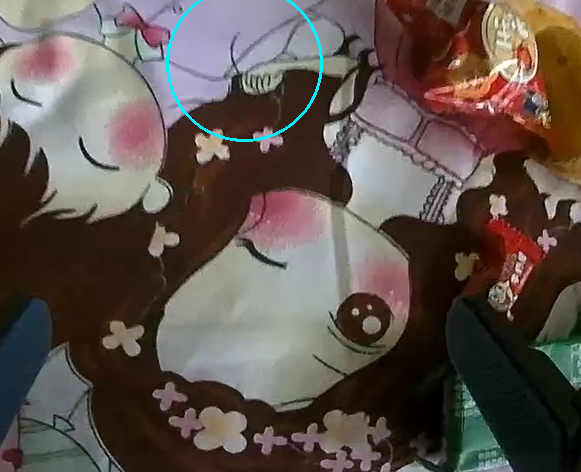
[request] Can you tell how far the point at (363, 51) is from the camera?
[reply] 19.9 centimeters
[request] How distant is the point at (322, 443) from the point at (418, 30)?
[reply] 16.3 centimeters
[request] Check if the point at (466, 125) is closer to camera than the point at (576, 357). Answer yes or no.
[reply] no
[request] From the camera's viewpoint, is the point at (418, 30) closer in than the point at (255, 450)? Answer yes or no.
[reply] no
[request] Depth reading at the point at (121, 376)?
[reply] 14.5 centimeters
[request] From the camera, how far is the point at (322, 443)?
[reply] 15.1 centimeters
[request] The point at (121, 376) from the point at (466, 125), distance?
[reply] 17.1 centimeters
